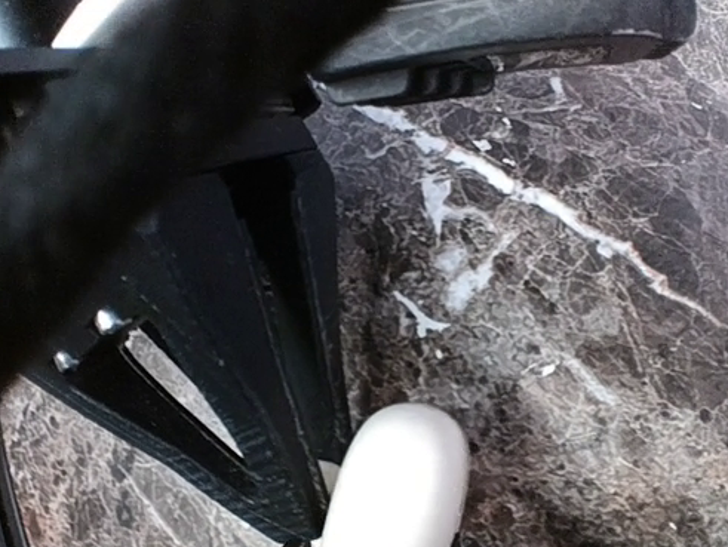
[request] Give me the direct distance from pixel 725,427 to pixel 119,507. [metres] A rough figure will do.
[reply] roughly 0.18 m
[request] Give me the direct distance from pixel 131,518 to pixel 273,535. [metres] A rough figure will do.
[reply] roughly 0.07 m
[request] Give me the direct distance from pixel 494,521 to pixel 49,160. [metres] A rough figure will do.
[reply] roughly 0.12 m
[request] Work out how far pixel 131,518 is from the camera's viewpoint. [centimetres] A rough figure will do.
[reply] It's about 14 cm away.
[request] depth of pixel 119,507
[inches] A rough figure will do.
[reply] Depth: 6 in.
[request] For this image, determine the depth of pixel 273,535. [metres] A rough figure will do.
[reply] It's about 0.10 m away.
